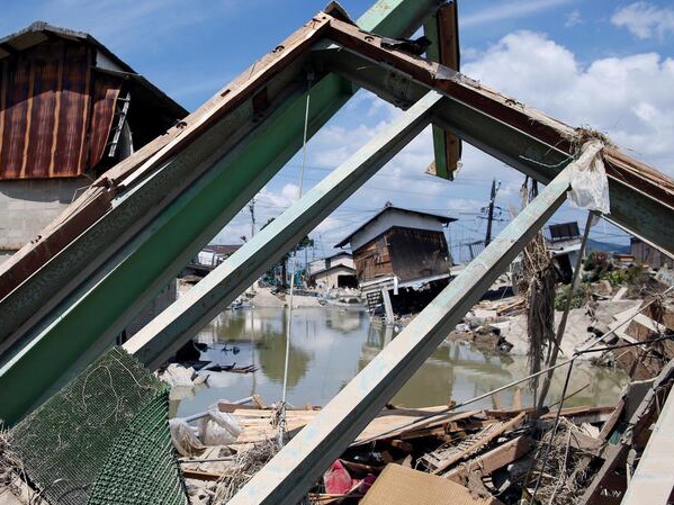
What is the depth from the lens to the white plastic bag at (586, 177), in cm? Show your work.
Edge pixels: (596, 139), (601, 214)
Real size across the line of sight ≈ 36.6 cm
Size in pixels = √((601 − 596)² + (214 − 139)²) = 75 px
Focal length ≈ 570 px
Depth = focal length × real size / size in pixels = 570 × 36.6 / 75 = 278.2 cm
